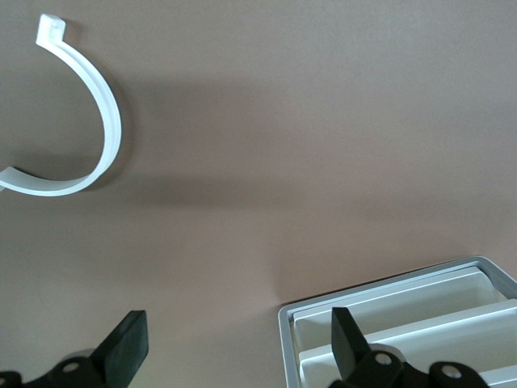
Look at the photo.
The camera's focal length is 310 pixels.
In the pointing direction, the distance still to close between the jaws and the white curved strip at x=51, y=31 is 4.9 in.
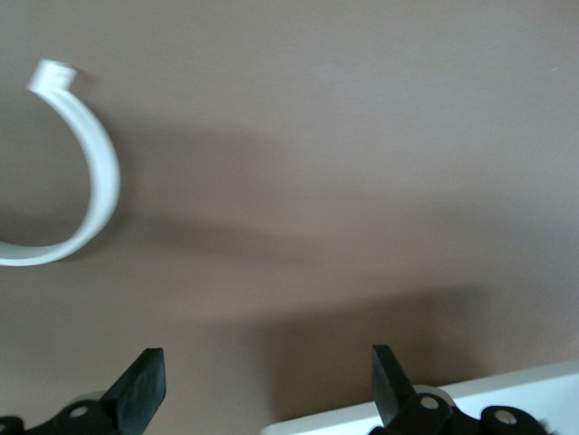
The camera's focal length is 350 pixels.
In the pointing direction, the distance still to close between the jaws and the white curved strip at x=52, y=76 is 4.2 in.
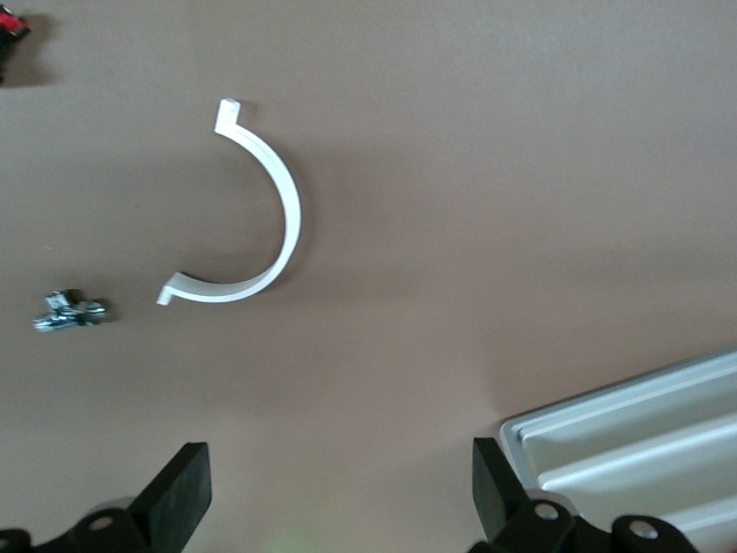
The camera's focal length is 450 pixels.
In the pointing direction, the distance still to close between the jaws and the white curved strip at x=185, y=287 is 9.7 in.
